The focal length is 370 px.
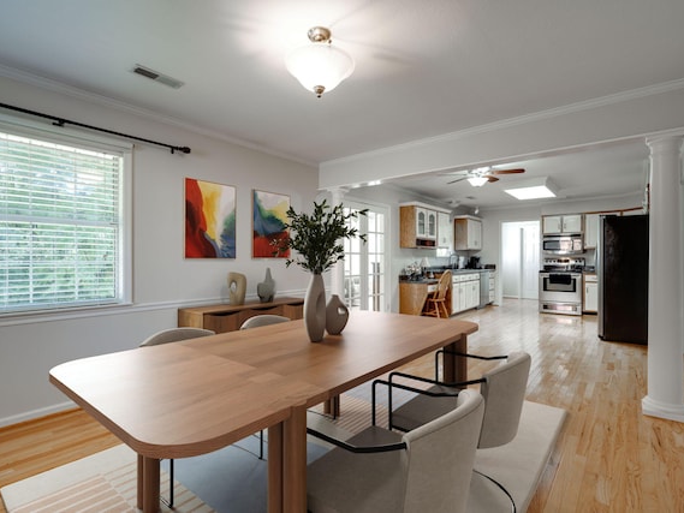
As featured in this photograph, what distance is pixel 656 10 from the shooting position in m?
1.94

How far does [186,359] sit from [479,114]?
3.05m

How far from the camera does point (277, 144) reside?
411 cm

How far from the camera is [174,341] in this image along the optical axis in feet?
6.70

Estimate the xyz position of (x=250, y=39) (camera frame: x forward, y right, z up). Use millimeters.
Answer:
(2107, -528, 1250)

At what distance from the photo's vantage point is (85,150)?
2.85m

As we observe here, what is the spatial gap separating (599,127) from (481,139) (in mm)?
916

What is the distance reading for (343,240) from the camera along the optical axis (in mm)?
5361

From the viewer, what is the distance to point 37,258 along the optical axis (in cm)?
261

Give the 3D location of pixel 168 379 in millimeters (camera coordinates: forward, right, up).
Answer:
(1299, -621, -439)

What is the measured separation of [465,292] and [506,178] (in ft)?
8.60

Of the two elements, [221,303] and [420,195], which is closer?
[221,303]

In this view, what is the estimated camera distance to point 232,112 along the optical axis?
3.19 metres

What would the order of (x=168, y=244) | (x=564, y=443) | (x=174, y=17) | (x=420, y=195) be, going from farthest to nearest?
(x=420, y=195)
(x=168, y=244)
(x=564, y=443)
(x=174, y=17)

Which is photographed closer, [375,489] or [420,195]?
[375,489]

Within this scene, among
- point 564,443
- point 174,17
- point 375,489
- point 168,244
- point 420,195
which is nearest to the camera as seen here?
point 375,489

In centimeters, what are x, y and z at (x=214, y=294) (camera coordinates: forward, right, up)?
(377, -132, -40)

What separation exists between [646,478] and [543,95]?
2584 millimetres

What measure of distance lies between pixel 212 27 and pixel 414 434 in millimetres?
2191

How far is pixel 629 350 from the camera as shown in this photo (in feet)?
16.3

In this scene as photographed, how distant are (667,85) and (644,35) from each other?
86 cm

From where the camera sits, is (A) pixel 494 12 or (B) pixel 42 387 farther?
(B) pixel 42 387

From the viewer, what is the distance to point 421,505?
39.9 inches
